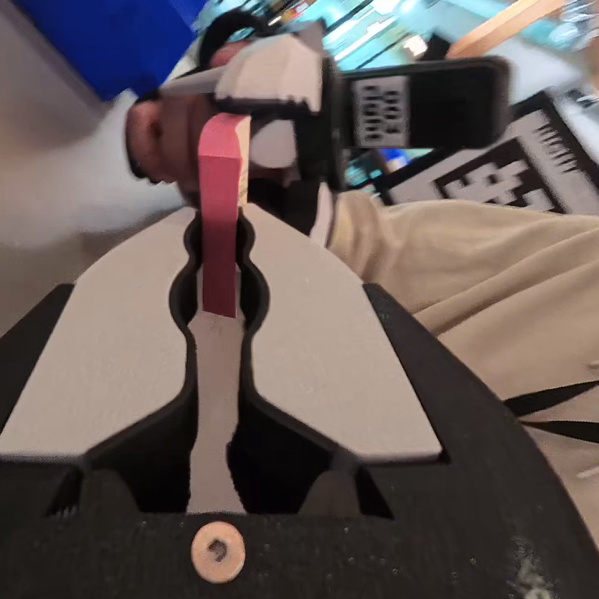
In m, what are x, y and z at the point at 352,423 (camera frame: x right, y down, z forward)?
(0.007, 0.018, 0.072)

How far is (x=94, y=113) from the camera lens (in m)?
0.32

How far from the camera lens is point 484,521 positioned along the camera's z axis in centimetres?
6.4

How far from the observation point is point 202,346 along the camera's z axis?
1.047 feet

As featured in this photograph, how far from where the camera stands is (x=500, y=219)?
1.716 ft

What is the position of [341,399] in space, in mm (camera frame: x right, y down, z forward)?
(6, 15, 75)

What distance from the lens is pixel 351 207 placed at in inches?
19.68

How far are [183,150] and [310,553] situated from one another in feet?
0.69

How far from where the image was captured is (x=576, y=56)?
4.40m

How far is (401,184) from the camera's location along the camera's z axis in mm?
846

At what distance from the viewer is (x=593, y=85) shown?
14.650 ft

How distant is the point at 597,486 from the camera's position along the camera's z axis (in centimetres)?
39.5

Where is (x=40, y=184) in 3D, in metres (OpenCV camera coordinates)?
(-0.153, -0.068, 0.231)
